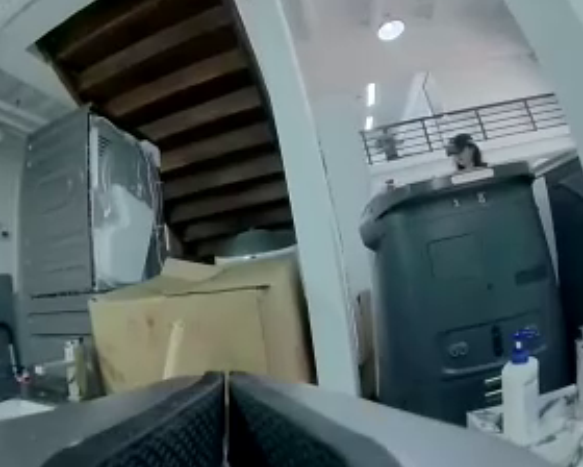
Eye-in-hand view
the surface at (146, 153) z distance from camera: 1.54 m.
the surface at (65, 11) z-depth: 1.17 m.
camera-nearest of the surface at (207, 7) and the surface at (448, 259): The surface at (448, 259).
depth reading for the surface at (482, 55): 4.52 m.
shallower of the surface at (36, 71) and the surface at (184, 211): The surface at (36, 71).
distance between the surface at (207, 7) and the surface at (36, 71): 1.22 m.
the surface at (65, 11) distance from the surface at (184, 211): 1.79 m.
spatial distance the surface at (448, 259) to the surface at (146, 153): 1.47 m.
